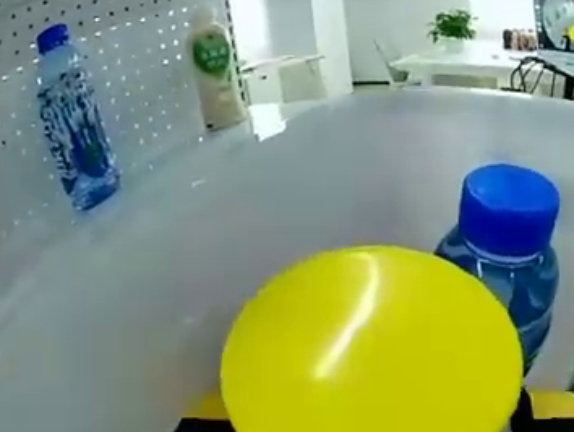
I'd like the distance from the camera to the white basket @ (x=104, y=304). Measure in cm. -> 19.5
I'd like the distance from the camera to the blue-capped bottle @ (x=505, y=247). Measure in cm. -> 10.1
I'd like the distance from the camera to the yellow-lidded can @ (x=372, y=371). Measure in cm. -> 6.4
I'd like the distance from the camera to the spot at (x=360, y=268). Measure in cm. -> 8.7
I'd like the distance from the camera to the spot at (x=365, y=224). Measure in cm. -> 18.5
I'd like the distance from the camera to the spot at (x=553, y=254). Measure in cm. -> 10.8
